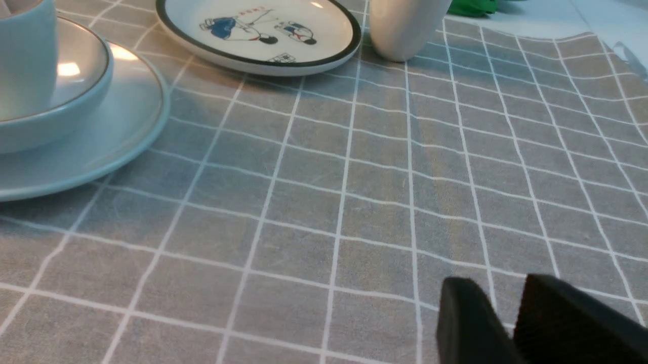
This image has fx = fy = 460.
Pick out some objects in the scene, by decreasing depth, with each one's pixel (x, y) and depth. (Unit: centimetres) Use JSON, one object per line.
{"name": "white plate", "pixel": [282, 38], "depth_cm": 44.9}
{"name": "white cup", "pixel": [399, 29], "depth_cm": 43.8}
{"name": "white plate", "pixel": [134, 111], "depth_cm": 30.7}
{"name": "light blue bowl", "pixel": [85, 63], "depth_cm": 29.3}
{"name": "white cup", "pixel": [29, 36], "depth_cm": 24.1}

